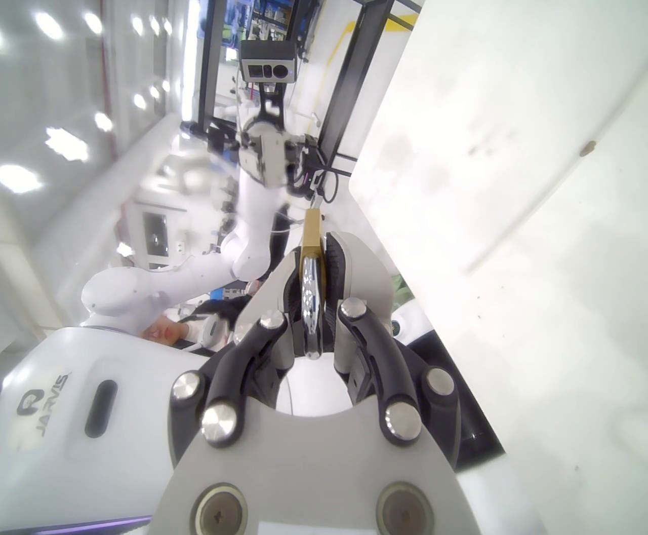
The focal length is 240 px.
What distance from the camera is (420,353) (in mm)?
699

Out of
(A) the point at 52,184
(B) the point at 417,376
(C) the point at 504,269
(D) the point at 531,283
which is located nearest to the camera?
(B) the point at 417,376

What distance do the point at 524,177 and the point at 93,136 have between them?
17.074ft

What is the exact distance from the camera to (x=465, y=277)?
0.291m

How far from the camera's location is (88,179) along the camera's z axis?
362.0 cm

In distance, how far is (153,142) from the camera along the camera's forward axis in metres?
4.478

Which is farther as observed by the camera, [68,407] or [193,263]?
[193,263]

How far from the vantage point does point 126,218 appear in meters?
4.429

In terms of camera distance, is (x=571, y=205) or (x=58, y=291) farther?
(x=58, y=291)

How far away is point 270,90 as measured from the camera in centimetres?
31.6

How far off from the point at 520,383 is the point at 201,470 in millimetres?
287

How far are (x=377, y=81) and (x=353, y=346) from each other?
2.531 m

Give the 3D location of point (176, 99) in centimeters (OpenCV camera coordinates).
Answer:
(-282.9, -320.0, 474.4)

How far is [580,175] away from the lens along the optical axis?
0.629ft

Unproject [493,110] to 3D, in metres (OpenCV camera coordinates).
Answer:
(0.209, -0.174, 0.273)

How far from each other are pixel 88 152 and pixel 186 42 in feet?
8.043

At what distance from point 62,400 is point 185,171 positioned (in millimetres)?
5135

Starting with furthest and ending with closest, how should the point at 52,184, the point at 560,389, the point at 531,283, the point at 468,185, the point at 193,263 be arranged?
the point at 52,184 > the point at 193,263 > the point at 468,185 > the point at 531,283 > the point at 560,389

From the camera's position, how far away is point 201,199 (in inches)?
184.58

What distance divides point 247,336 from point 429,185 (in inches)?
14.34

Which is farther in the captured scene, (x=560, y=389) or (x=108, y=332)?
(x=108, y=332)

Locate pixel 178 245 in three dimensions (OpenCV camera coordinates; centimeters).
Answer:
(-281.0, -24.8, 490.1)

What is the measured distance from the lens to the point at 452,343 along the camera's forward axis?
0.971 ft
